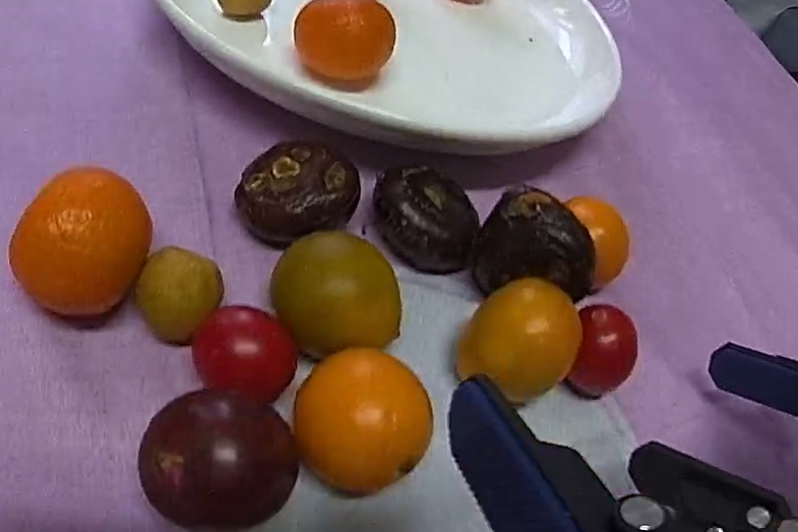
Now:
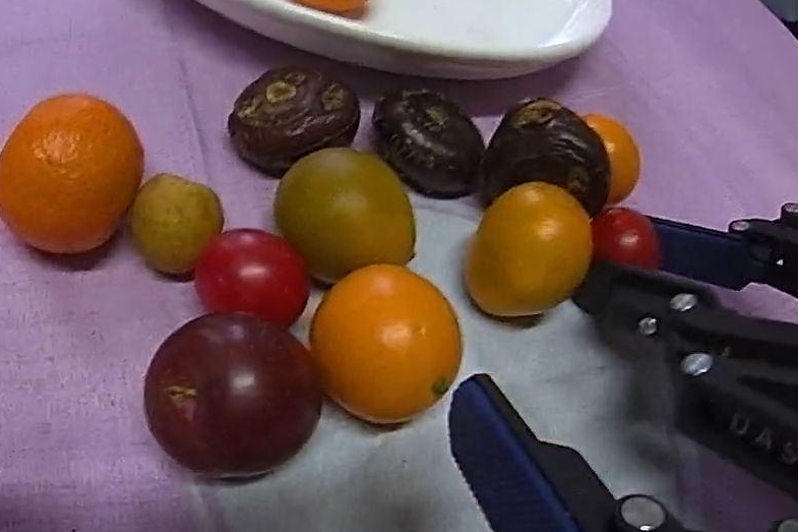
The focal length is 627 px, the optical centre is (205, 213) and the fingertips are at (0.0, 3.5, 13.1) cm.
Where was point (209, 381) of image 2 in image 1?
[196, 452]
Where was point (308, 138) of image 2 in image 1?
[308, 217]
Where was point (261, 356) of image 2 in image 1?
[244, 432]
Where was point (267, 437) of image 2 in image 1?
[245, 503]
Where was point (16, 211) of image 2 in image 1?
[31, 277]
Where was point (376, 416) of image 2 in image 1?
[347, 486]
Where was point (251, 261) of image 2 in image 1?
[244, 338]
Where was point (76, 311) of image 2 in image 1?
[83, 370]
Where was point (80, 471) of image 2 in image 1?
[79, 515]
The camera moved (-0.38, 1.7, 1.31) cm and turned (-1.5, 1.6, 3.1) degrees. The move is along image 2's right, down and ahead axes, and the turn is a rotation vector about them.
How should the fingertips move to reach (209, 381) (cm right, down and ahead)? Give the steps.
Match in image 1: (196, 452)
Lens distortion: too large to triangulate
Estimated depth ≈ 12.4 cm
Right of the camera = (x - centre x) * depth / focal length = (209 - 205) * 12.4 / 627 = 0.1 cm
Down from the camera = (y - centre y) * depth / focal length = (381 - 213) * 12.4 / 627 = 3.3 cm
From the fingertips = (right, down, depth) - fingertips = (0.1, 3.3, 12.4) - (0.0, 3.5, 13.1) = (0.1, -0.2, -0.7) cm
Between the fingers? yes
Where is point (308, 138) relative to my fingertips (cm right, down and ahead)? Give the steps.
Match in image 1: (308, 217)
Lens distortion: small
Corrected for the turn = (308, 217) rotated by (1.5, -1.6, -3.1) degrees = (290, 196)
Disparity in y = 196 - 138 = 58 px
Pixels from centre = 196 - 213 = -17 px
Depth = (focal length * move down - pixels from centre * move ahead) / disparity = (627 * 1.7 - (-17) * 1.31) / 58 = (1065.9 - (-22.27)) / 58 = 1088.17 / 58 = 18.8 cm
Right of the camera = (x - centre x) * depth / focal length = (308 - 205) * 18.8 / 627 = 3.1 cm
Down from the camera = (y - centre y) * depth / focal length = (138 - 213) * 18.8 / 627 = -2.2 cm
From the fingertips = (right, down, depth) - fingertips = (3.1, -2.2, 18.8) - (0.0, 3.5, 13.1) = (3.1, -5.7, 5.7) cm
Between the fingers? no
